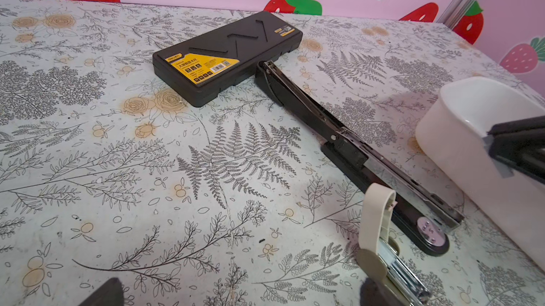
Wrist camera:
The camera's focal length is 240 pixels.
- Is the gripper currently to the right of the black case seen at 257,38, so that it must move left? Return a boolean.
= False
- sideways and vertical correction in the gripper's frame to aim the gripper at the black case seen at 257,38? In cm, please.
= right: 2.6 and up: 6.6
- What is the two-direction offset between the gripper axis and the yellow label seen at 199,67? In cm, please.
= left: 5.2 and up: 4.0
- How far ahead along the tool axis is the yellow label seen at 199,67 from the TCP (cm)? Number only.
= 25.9
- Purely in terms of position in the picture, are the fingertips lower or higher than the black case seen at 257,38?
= Lower
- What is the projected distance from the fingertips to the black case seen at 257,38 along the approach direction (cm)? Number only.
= 35.0
